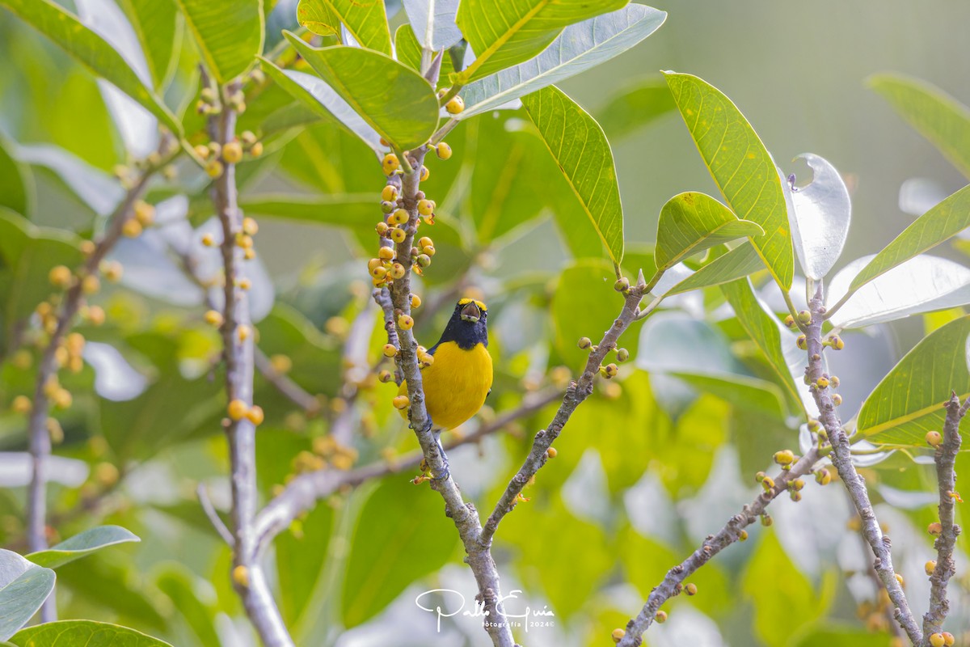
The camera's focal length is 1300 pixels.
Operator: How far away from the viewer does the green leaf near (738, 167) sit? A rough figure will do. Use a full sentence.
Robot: Looking through the camera, the green leaf near (738, 167) is about 66 cm away.
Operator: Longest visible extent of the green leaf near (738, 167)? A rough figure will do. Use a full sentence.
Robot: The physical length of the green leaf near (738, 167) comes to roughly 12 cm.
